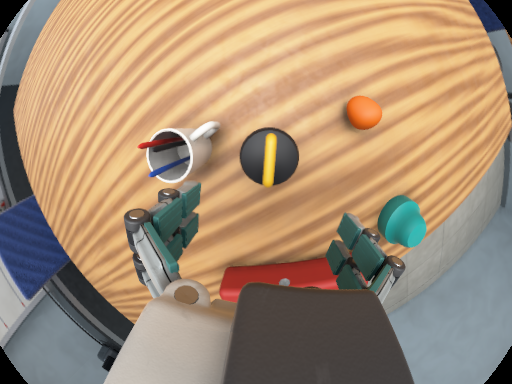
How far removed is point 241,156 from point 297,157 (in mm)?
68

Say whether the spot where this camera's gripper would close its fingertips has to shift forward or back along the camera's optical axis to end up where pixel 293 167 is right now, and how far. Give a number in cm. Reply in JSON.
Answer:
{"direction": "forward", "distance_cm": 6.7}

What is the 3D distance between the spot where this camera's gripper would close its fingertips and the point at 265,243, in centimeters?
23.8

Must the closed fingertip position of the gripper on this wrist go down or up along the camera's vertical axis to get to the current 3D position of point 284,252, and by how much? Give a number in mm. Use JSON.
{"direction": "down", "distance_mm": 106}

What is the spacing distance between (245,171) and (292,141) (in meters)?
0.068

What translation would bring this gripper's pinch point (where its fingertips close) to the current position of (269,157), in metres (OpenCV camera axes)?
(0.003, -0.062, 0.038)

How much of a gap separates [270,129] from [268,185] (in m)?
0.067

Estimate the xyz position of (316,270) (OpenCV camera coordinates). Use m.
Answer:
(0.125, 0.162, 0.332)

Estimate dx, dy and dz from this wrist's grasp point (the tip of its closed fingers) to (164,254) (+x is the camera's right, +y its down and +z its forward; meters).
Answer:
(-0.046, -0.002, -0.087)

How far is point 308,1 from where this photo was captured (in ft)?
0.630

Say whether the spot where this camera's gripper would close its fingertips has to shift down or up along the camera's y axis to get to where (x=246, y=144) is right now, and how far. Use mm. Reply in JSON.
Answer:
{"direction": "up", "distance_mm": 83}

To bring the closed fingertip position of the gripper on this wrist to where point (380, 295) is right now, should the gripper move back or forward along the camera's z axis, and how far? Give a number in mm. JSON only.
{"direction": "back", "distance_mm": 88}

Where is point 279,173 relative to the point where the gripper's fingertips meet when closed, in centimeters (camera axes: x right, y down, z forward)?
(1.7, -4.9, 6.7)

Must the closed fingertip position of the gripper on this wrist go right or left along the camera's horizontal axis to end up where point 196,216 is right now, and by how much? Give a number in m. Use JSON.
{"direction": "left", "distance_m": 0.061}

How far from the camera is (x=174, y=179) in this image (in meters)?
0.237

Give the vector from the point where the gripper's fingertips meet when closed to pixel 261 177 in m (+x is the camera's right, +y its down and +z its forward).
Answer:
(-0.004, -0.044, 0.072)

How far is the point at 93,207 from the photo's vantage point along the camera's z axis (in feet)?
1.253

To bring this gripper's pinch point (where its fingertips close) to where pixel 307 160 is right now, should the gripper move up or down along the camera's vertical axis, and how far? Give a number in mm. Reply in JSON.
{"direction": "up", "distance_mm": 82}

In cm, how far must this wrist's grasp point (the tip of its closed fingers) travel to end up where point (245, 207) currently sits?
19.9

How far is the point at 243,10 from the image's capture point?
211 mm
